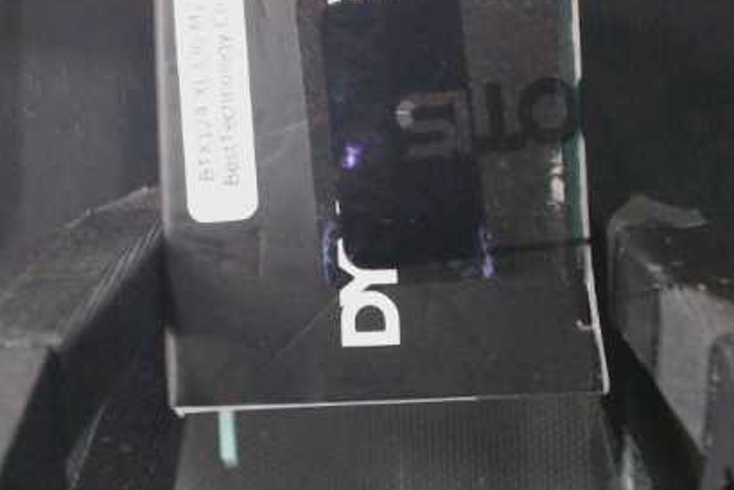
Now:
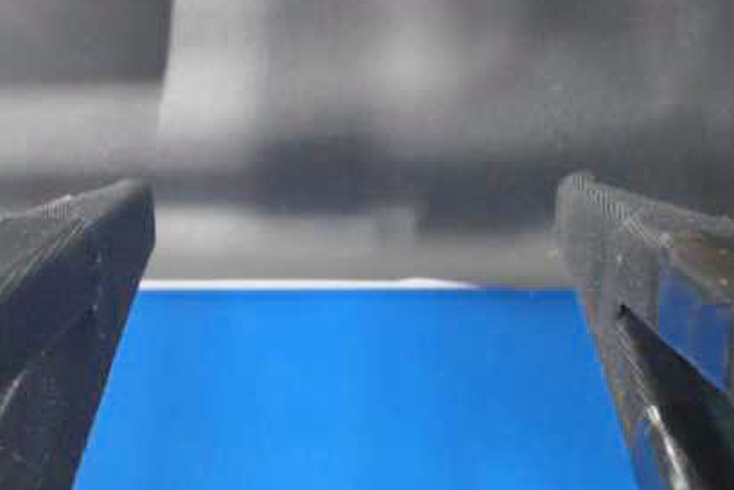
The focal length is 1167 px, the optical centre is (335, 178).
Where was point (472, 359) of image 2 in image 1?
out of view
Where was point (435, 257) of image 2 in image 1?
out of view
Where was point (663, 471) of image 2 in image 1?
moved
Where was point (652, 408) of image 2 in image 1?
moved
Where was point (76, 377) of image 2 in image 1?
on the gripper
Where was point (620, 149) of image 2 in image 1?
out of view
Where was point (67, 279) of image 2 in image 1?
on the gripper
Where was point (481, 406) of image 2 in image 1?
out of view
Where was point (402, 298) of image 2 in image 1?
out of view
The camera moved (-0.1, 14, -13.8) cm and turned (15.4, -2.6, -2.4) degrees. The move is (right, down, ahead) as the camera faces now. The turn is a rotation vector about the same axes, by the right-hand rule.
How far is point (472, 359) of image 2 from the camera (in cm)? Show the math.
Match in image 1: out of view, so can't triangulate
Depth ≈ 27.1 cm
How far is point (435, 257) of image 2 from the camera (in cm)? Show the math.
Match in image 1: out of view, so can't triangulate
Depth ≈ 27.6 cm
